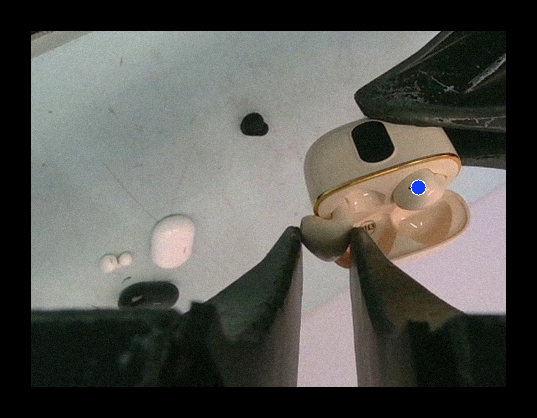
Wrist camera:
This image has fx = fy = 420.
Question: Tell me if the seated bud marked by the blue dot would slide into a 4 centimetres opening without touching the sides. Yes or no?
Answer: yes

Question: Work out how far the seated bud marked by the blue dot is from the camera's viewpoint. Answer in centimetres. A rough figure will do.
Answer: 14 centimetres

